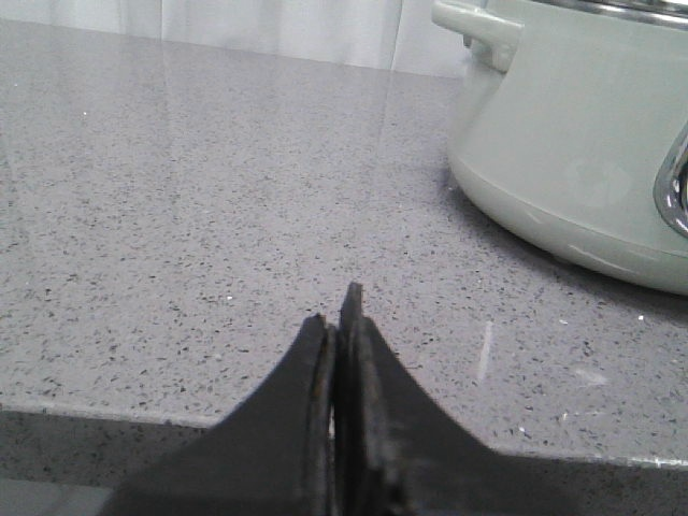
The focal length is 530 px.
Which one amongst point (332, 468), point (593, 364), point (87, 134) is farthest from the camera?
point (87, 134)

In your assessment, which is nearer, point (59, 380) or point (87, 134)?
point (59, 380)

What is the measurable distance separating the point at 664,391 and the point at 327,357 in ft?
0.60

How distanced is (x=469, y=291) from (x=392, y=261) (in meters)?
0.04

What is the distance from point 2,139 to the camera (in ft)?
1.22

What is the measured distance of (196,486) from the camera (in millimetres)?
52

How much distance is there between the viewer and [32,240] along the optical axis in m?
0.27

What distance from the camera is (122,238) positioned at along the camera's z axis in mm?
276

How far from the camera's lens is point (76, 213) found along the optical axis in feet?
0.96

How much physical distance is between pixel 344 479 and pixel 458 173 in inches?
10.71

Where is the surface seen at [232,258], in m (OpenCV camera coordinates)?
(-0.058, 0.013, 0.272)

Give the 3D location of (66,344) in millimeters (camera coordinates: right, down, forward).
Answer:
(-107, 43, 205)

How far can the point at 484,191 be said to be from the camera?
310 millimetres

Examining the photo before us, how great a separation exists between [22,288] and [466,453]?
0.23 meters

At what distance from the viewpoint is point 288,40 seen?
2.434 feet

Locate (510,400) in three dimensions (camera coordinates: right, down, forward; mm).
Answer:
(64, 64, 206)

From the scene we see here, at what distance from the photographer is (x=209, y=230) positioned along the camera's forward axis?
294mm

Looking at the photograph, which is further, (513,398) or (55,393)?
(513,398)

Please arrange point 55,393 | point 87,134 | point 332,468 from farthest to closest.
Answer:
point 87,134, point 55,393, point 332,468

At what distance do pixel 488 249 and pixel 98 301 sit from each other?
0.21 metres

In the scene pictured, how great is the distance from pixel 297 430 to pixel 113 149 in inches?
14.22

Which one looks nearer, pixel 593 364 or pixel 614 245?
pixel 593 364

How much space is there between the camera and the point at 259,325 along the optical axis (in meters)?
0.23
